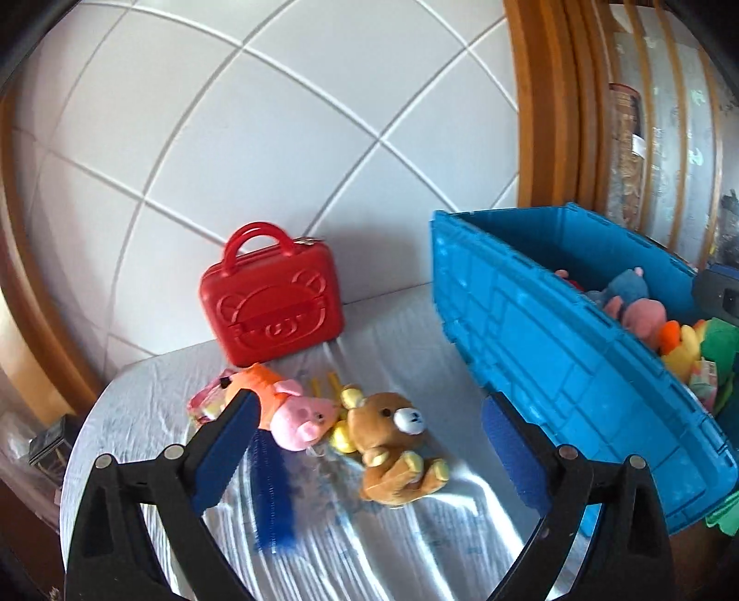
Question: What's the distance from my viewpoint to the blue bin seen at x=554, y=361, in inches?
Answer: The camera is 9.6 in from the blue bin seen at x=554, y=361.

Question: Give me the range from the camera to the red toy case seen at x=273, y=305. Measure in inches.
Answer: That's 21.3 in.

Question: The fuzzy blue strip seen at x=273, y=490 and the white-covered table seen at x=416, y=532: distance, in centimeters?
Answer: My estimate is 22.6 cm.

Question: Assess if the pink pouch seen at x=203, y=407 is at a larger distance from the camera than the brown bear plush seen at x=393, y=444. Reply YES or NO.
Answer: YES

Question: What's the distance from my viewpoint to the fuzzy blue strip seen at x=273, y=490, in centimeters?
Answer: 36.4 cm.

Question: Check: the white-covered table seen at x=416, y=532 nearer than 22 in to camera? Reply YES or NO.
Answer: YES

